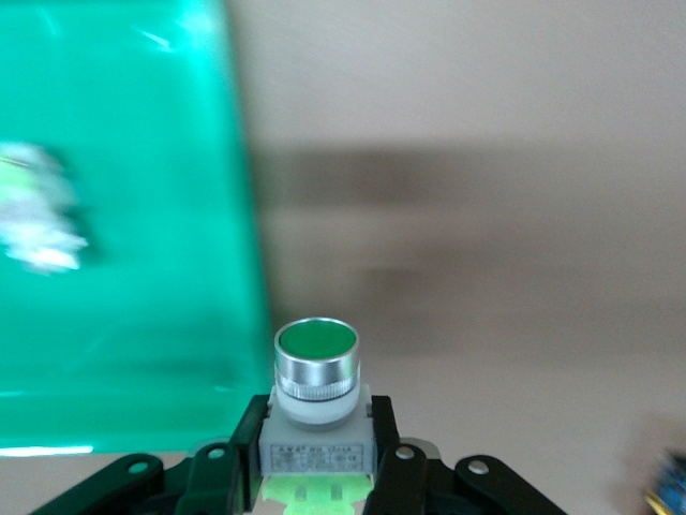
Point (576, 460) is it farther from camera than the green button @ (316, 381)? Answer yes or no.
Yes.
